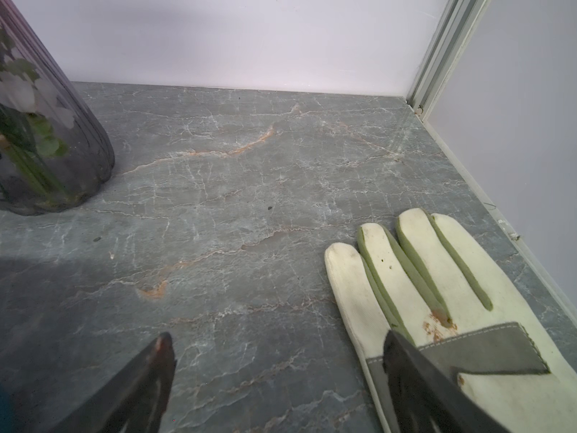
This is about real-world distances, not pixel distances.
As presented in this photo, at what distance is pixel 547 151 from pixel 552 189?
0.042m

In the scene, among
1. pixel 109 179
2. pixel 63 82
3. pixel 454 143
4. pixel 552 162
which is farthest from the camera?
pixel 454 143

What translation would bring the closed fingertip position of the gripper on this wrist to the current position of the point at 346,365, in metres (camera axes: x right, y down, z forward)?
(0.040, 0.039, 0.061)

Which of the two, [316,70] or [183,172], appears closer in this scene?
[183,172]

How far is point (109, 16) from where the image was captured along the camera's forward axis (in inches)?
12.42

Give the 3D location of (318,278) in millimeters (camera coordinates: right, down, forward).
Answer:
(24, 45, 193)

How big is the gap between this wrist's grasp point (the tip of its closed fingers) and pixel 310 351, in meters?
0.074

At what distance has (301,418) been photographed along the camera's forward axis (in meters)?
0.139

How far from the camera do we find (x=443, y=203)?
0.862 ft

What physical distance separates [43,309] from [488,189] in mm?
465

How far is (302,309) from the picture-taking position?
0.176 m

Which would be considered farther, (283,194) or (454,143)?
(454,143)

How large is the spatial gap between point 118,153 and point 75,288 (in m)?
0.149

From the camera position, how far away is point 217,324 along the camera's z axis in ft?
0.537

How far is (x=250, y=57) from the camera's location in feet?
1.221

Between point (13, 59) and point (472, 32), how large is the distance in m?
0.515

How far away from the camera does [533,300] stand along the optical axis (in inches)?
7.96

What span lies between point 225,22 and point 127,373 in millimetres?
404

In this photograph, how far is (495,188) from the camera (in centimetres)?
31.9

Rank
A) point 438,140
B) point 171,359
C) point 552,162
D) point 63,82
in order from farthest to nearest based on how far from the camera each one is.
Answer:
point 438,140 > point 552,162 > point 63,82 > point 171,359

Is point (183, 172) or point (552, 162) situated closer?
point (183, 172)

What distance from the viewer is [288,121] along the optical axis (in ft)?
1.096

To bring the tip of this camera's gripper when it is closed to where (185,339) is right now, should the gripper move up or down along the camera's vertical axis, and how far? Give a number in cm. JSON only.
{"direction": "down", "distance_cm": 2.5}

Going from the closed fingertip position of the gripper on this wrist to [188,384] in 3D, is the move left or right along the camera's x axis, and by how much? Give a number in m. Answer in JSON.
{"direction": "left", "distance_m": 0.055}

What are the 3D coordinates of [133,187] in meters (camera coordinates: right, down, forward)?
(-0.153, -0.027, 0.230)

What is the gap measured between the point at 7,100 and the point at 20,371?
15.5 centimetres

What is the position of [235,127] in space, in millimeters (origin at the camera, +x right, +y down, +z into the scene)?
(-70, -110, 313)
